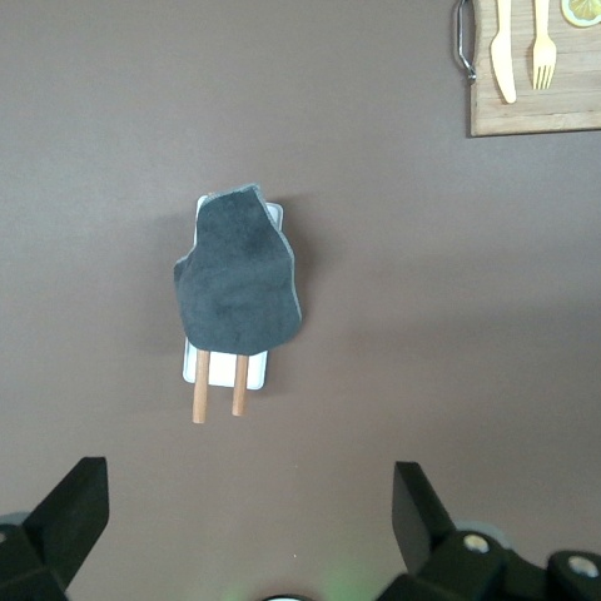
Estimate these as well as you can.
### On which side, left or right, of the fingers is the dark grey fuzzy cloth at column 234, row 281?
left

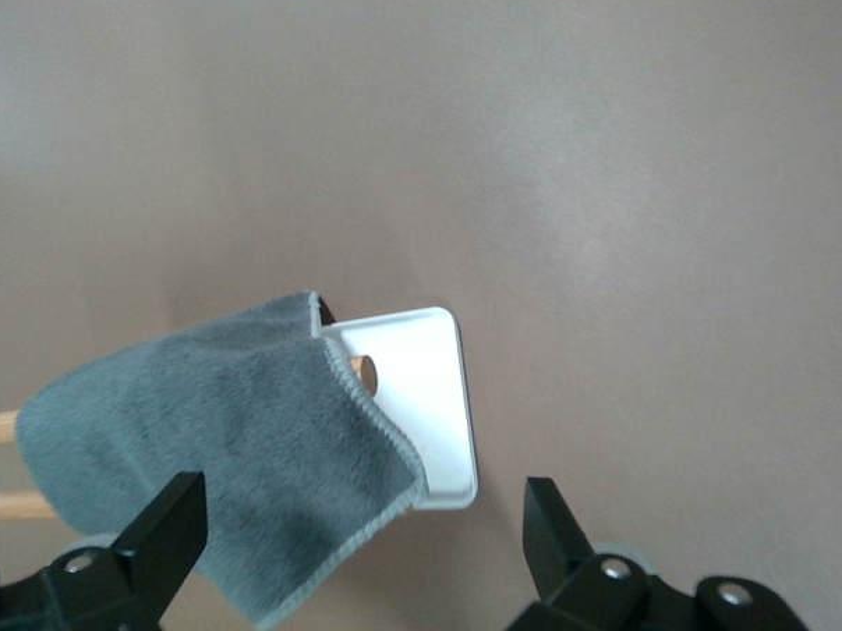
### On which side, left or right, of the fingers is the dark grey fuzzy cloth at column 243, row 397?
left

